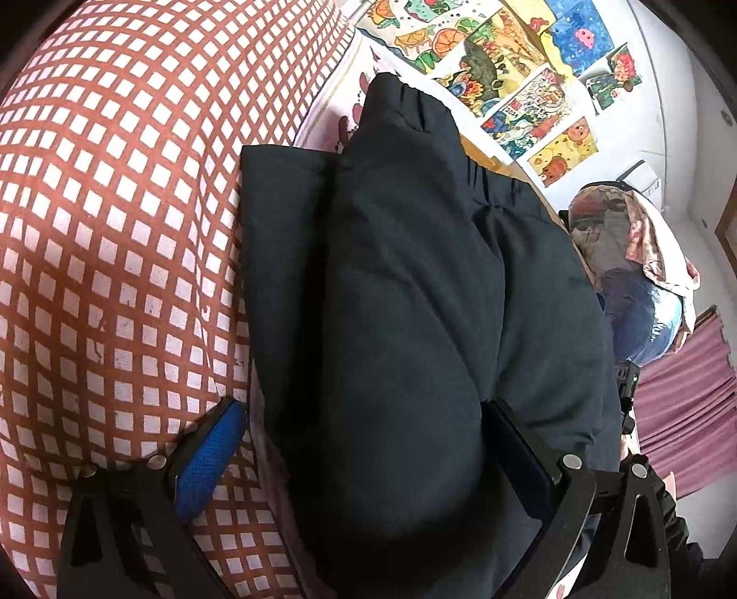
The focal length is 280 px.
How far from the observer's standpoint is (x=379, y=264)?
0.285ft

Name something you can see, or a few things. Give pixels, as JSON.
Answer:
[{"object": "pink curtain", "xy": [681, 396]}, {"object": "red-and-white checked cloth", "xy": [115, 230]}, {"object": "gathered waistband", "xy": [414, 101]}]

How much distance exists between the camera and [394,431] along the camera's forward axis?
0.245 feet

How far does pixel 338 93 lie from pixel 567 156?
4.157 feet

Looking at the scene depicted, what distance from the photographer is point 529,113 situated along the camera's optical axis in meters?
0.668

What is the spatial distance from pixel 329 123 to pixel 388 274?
0.115 meters

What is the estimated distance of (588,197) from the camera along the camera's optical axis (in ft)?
2.007

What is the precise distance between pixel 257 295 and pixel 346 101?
0.141 m

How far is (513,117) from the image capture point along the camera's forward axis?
0.694 m

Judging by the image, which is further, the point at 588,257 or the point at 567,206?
the point at 567,206

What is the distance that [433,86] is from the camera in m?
0.598

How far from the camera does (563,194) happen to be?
1.048m

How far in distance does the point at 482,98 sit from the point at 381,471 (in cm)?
100.0

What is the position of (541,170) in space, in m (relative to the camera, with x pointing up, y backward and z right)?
(0.640, -0.916, 0.755)

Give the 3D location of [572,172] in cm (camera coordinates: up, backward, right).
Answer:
(68.2, -91.8, 96.0)

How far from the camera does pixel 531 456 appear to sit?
72 millimetres
